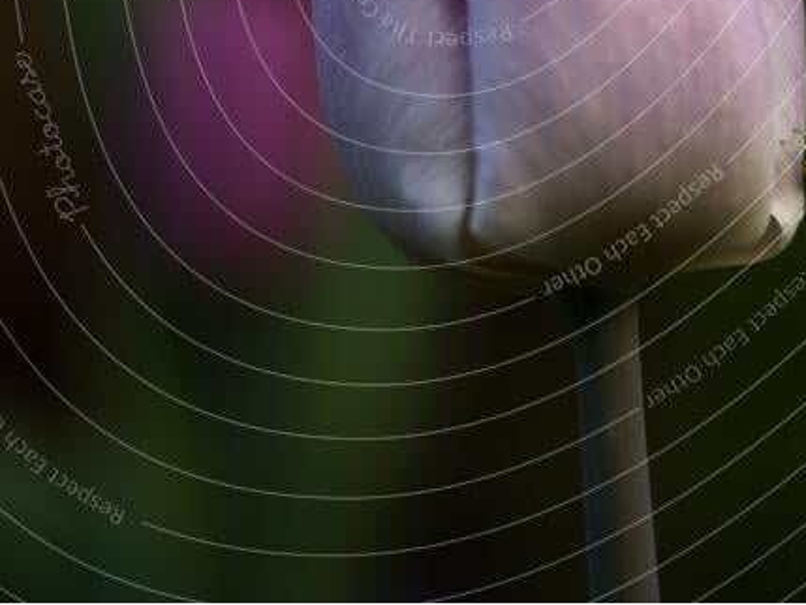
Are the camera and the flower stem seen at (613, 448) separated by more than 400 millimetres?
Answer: No
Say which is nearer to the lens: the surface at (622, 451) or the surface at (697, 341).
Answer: The surface at (622, 451) sits closer.
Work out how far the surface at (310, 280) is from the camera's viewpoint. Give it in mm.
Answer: Its depth is about 293 millimetres.
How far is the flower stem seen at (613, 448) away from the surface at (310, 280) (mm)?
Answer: Estimated: 68 millimetres.
